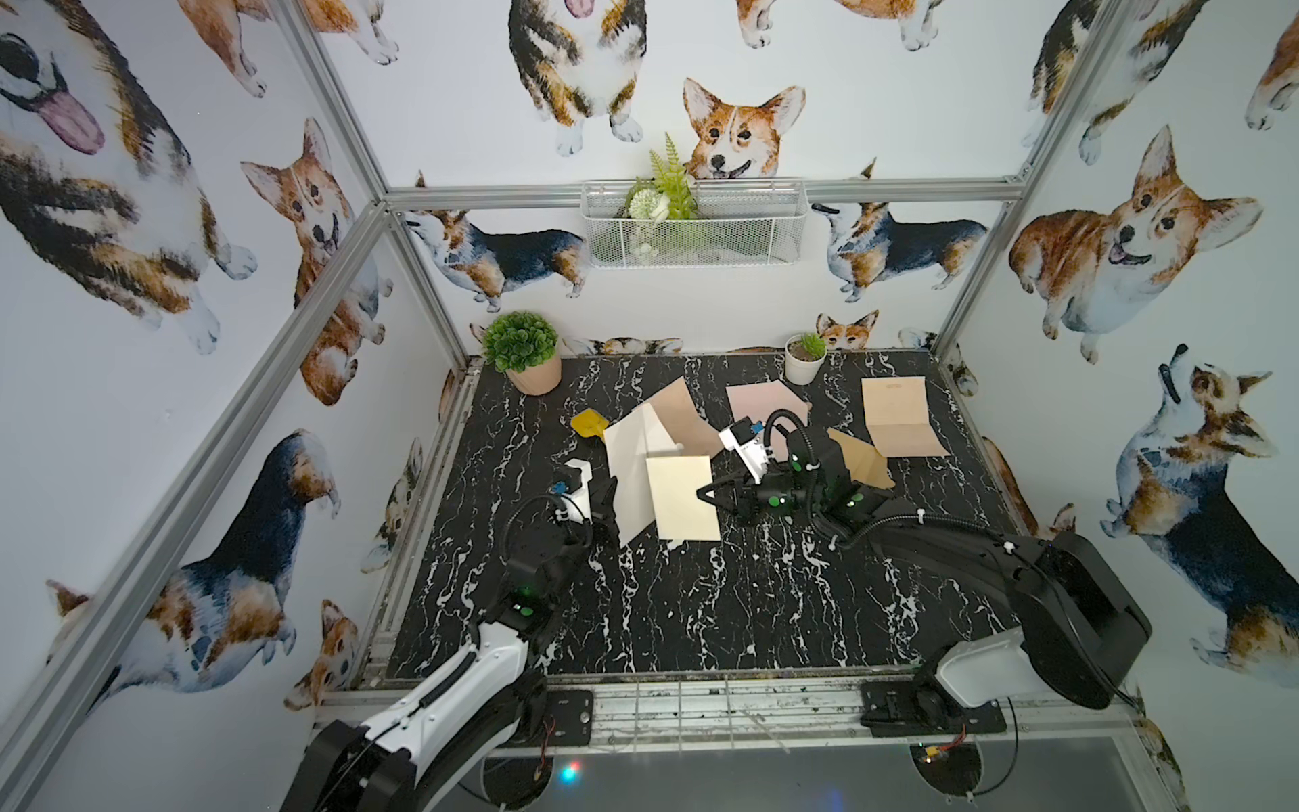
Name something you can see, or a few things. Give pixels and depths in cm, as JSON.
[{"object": "small plant in white pot", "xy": [805, 352], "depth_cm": 113.1}, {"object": "green plant in terracotta pot", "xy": [521, 346], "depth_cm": 103.6}]
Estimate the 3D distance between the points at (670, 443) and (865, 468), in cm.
42.3
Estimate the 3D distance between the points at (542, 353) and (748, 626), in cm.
65.8
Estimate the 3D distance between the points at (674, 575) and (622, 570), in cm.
9.5
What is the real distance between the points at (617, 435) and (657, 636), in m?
0.340
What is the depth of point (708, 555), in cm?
92.0
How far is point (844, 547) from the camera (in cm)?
62.8
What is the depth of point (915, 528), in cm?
57.2
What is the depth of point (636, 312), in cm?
120.4
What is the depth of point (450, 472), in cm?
103.7
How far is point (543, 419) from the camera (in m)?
1.126
